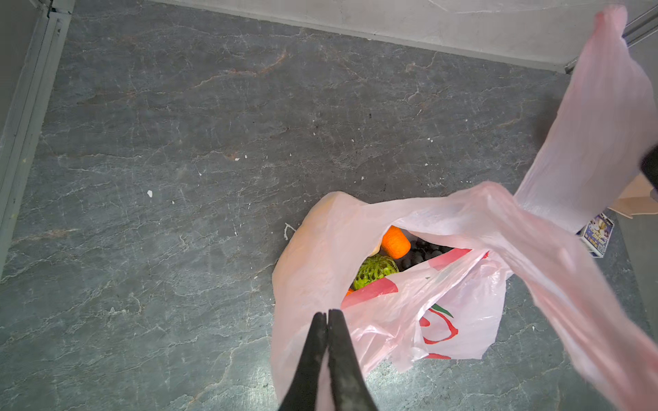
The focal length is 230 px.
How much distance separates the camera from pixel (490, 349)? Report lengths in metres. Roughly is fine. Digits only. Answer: 0.39
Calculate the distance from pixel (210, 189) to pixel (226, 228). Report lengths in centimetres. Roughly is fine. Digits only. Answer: 6
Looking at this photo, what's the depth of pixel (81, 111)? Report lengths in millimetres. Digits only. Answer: 343
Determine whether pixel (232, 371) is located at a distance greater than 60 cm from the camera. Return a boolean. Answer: False
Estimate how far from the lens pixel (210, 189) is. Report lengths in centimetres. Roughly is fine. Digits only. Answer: 36
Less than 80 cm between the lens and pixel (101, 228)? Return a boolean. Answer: True
